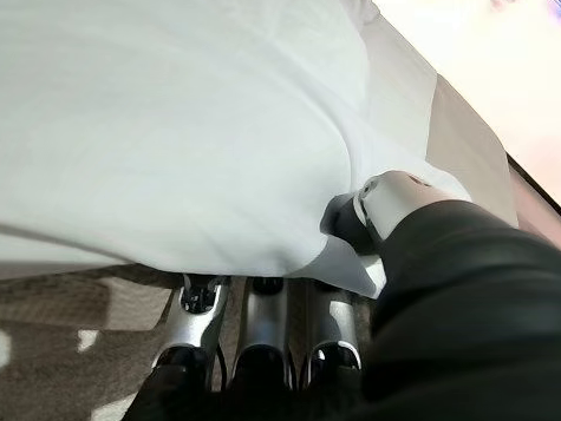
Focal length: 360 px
depth reading for point (480, 190) ... 90.5 centimetres
point (17, 382) depth from viewpoint ... 22.7 centimetres
point (20, 388) depth (from camera) ... 22.7 centimetres
camera depth of point (38, 403) ... 22.9 centimetres
distance from point (480, 190) to point (38, 403) ... 95.6 centimetres
point (17, 382)–point (20, 388) distance ... 0.4 centimetres
